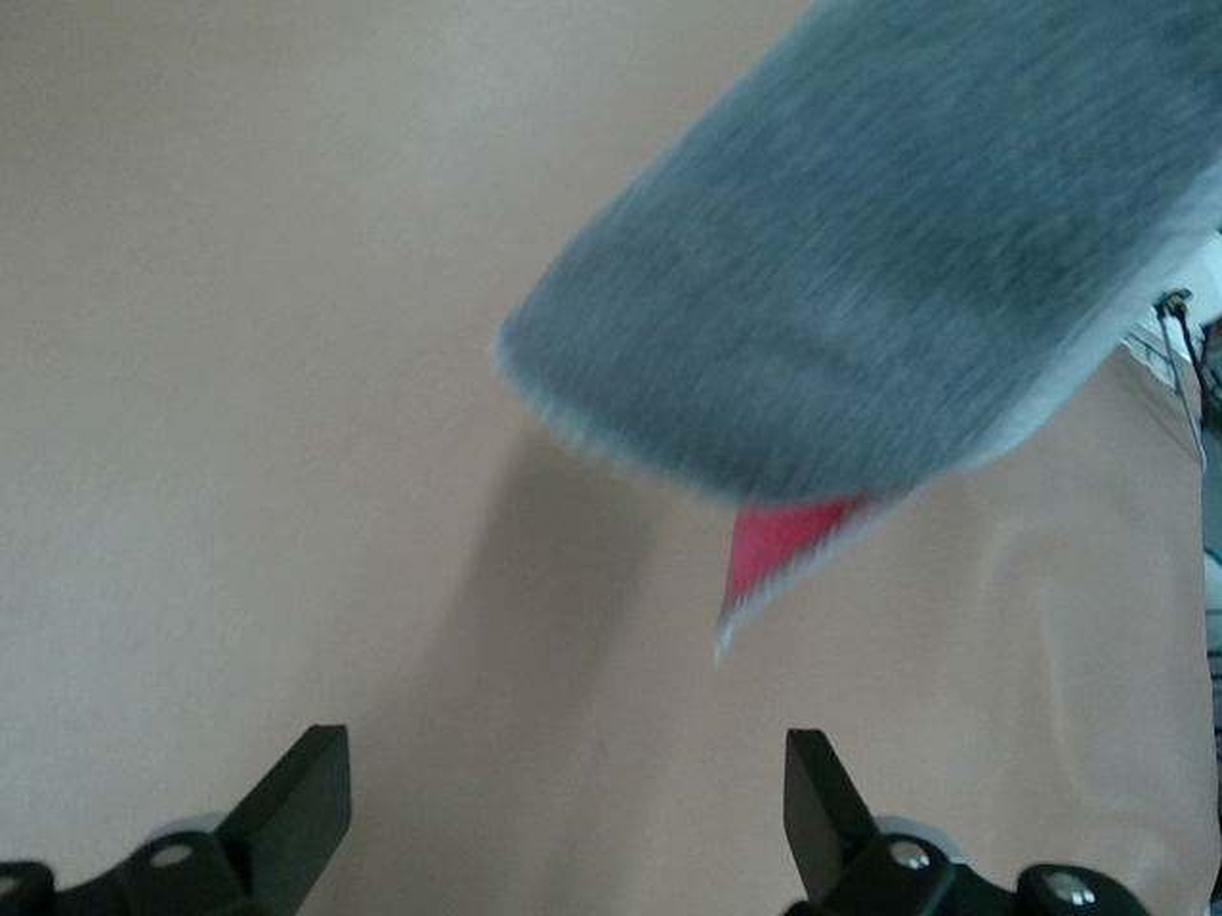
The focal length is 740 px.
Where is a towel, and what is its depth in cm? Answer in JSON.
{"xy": [858, 285], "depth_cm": 11.5}
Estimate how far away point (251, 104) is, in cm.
40.3
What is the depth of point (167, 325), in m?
0.348
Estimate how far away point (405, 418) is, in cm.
39.1
